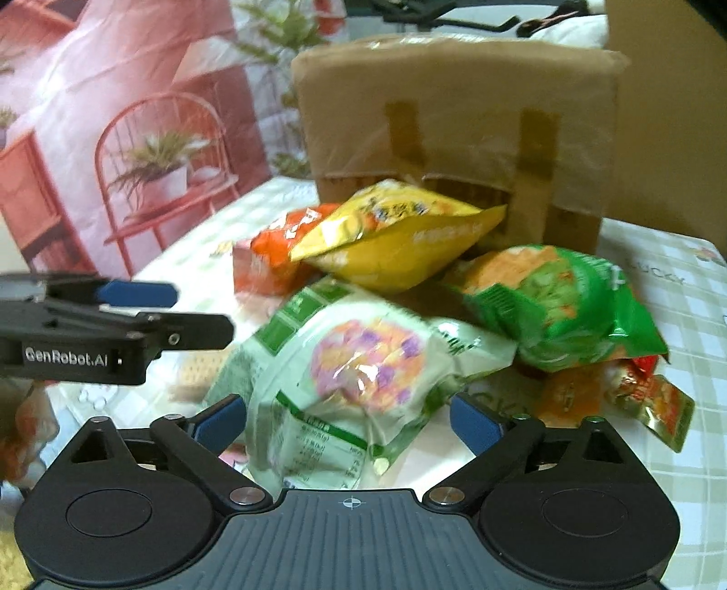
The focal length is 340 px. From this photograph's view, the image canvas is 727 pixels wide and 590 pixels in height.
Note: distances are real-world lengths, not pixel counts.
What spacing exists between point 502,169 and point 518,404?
183mm

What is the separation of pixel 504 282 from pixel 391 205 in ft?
0.285

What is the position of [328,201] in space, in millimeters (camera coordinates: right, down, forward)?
(-28, -134, 374)

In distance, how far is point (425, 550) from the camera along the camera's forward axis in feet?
0.143

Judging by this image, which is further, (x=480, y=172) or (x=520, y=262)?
(x=480, y=172)

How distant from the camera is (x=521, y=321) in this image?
162mm

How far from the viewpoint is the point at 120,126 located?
67.3 cm

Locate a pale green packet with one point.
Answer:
[359,363]

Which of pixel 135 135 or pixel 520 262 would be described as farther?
pixel 135 135

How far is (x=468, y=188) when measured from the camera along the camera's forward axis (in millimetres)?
266

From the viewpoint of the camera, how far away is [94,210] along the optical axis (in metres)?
0.743

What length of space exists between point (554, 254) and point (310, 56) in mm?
286

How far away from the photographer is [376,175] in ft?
1.023

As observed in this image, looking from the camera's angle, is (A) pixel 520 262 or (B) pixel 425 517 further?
(A) pixel 520 262

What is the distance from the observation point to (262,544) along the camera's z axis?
4.4 cm

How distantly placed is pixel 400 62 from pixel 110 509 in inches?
12.23

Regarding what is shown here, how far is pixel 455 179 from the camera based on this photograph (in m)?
0.268

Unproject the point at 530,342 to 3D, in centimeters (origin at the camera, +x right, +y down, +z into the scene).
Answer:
(9.3, 1.3, 16.0)
